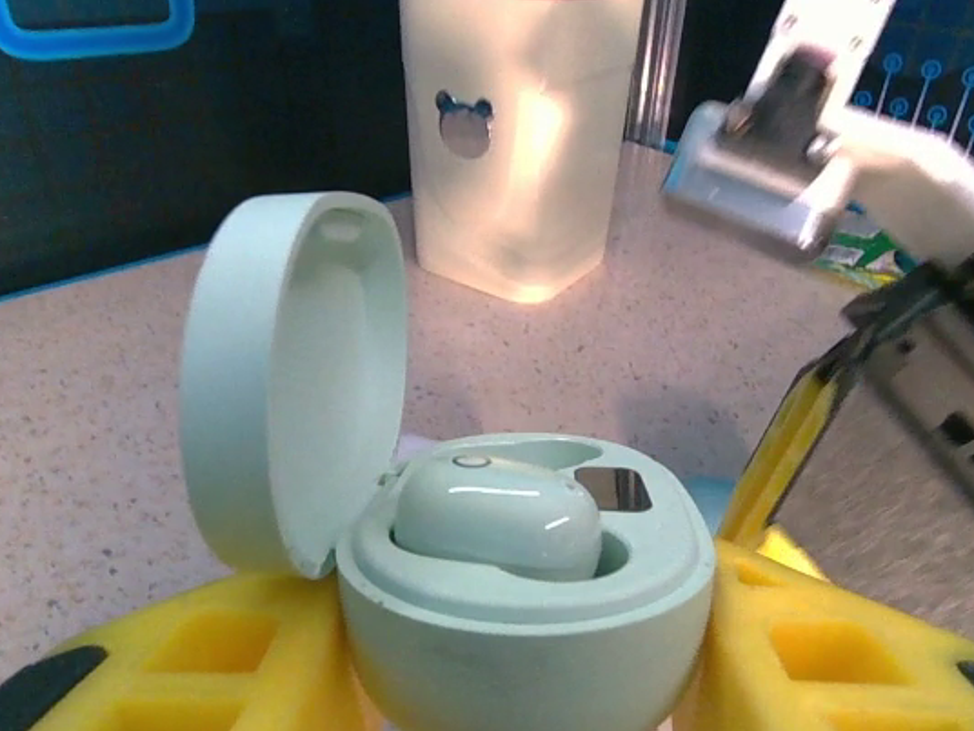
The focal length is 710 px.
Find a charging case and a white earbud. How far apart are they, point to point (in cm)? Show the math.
Charging case: pixel (495, 664), depth ≈ 5.7 cm
White earbud: pixel (524, 519), depth ≈ 6.5 cm
Gap in the image plane ≈ 1.0 cm
Depth gap = 6.5 - 5.7 = 0.8 cm
Distance = √(gap in the image plane² + depth gap²) = √(1.0² + 0.8²) = 1.3 cm
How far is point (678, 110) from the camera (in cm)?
87.8
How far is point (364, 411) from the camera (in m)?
0.097
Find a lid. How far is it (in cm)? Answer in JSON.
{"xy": [260, 428], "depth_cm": 5.7}
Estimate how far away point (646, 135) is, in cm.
90.0
